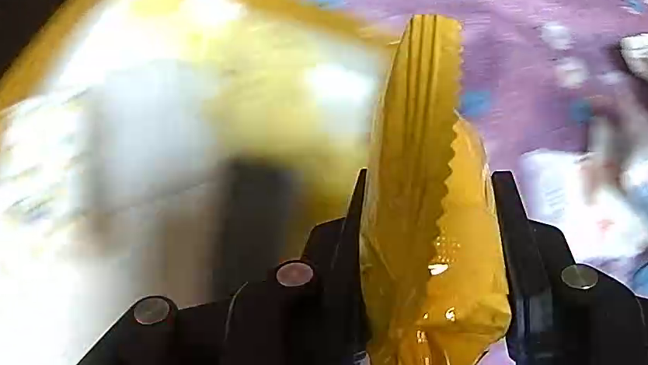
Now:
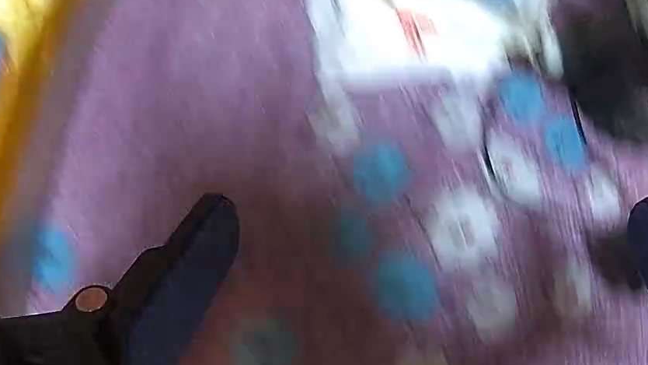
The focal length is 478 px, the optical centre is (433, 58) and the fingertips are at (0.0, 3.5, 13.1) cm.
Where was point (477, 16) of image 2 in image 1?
[635, 223]
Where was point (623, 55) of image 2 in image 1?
out of view
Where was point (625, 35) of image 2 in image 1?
out of view
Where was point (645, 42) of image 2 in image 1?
out of view
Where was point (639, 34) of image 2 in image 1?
out of view
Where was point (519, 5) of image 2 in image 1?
out of view
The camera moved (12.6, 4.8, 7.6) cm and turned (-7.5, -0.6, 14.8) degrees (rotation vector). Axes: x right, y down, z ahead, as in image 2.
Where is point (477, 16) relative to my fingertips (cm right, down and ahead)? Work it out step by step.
Same point in image 1: (635, 223)
Lens distortion: too large to triangulate
Estimated depth ~ 19.8 cm
Right of the camera = (x - centre x) * depth / focal length = (477 - 433) * 19.8 / 478 = 1.8 cm
Down from the camera = (y - centre y) * depth / focal length = (16 - 58) * 19.8 / 478 = -1.7 cm
Offset = (right, down, depth) - fingertips = (1.8, -1.7, 19.8) - (0.0, 3.5, 13.1) = (1.8, -5.2, 6.7) cm
Would the fingertips close on that exact spot? no
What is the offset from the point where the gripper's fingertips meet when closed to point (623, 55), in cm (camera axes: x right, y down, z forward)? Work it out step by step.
Same point in image 1: out of view, so can't triangulate
Estimated depth ~ 15.5 cm
Right of the camera ~ 6.5 cm
Down from the camera ~ -0.1 cm
Offset = (right, down, depth) - fingertips = (6.5, -0.1, 15.5) - (0.0, 3.5, 13.1) = (6.5, -3.6, 2.4) cm
Would the fingertips close on that exact spot? no
